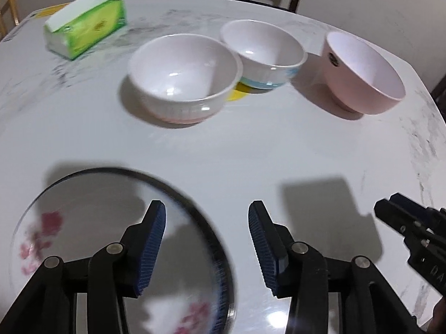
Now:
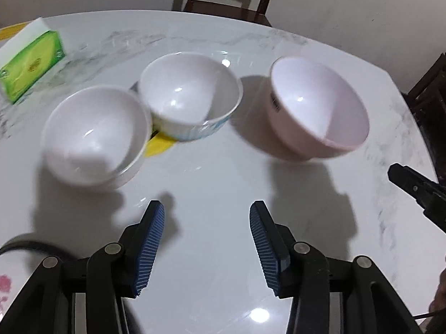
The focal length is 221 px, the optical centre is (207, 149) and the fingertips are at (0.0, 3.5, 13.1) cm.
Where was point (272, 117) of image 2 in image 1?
[330, 75]
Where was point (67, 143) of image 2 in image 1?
[155, 76]
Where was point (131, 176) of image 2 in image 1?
[215, 110]
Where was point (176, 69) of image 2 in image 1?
[248, 32]
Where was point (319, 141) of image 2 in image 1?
[371, 88]
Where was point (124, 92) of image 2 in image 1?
[211, 40]
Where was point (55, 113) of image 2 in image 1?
[141, 50]
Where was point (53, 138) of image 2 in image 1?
[141, 69]
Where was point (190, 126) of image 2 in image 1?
[271, 69]
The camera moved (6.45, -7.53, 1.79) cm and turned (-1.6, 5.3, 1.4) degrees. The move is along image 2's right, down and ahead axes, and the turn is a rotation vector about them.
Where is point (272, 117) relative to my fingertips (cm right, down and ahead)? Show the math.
In image 1: (330, 75)
Lens distortion: too large to triangulate
Estimated depth ≈ 24.1 cm
Right of the camera ≈ 7.4 cm
Down from the camera ≈ -3.7 cm
Offset = (right, down, depth) - fingertips = (7.4, -3.7, 24.1) - (0.0, 3.5, 13.1) = (7.4, -7.2, 11.0) cm
Would the fingertips close on that exact spot? no
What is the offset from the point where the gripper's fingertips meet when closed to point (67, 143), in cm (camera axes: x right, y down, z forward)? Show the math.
In image 1: (155, 76)
Lens distortion: large, but it has little effect on this depth
Corrected for the turn = (155, 76) rotated by (1.6, -5.3, -1.4) degrees = (130, 69)
Disparity in y = 69 - 143 = -74 px
Pixels from centre = 69 - 149 = -80 px
Depth = (focal length × move down - pixels from centre × move ahead) / disparity = (221 × (-7.53) - (-80) × 1.79) / (-74) = (-1664.13 - (-143.2)) / (-74) = -1520.93 / (-74) = 20.6 cm
Right of the camera ≈ -15.2 cm
Down from the camera ≈ -0.6 cm
Offset = (right, down, depth) - fingertips = (-15.2, -0.6, 20.6) - (0.0, 3.5, 13.1) = (-15.2, -4.1, 7.5) cm
Would the fingertips close on that exact spot? no
